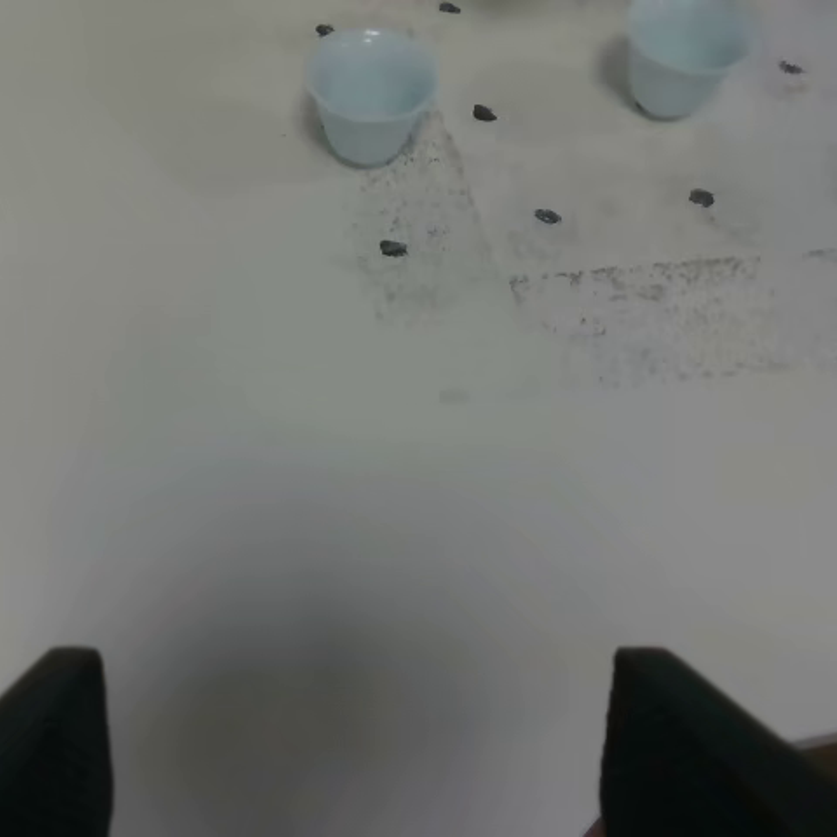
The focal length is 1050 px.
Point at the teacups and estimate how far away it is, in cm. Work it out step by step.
Location: (370, 93)
Edges: (313, 97), (431, 97)
Size in the image = 431 - 313 = 118 px
Physical size ≈ 4.9 cm
Distance = focal length * physical size / size in the image = 1050 * 4.9 / 118 = 43.6 cm
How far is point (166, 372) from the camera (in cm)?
40.3
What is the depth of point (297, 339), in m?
0.414
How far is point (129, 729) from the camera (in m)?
0.330
